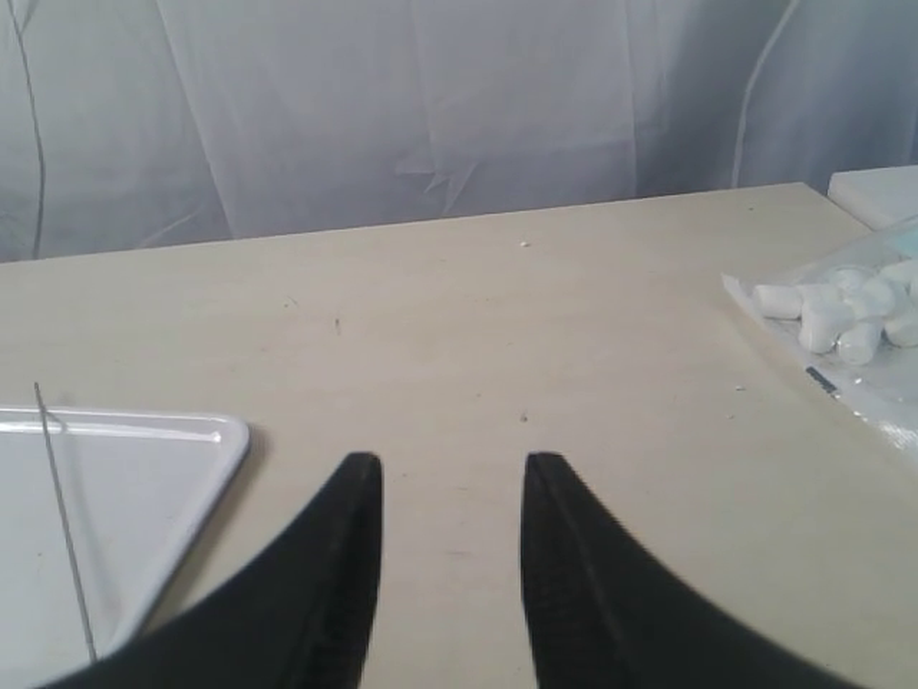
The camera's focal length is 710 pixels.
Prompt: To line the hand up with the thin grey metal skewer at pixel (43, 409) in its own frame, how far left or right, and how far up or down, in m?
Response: 0.265 metres left, then 0.147 metres down.

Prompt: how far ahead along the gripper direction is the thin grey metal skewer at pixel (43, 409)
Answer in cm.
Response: 31.5 centimetres.

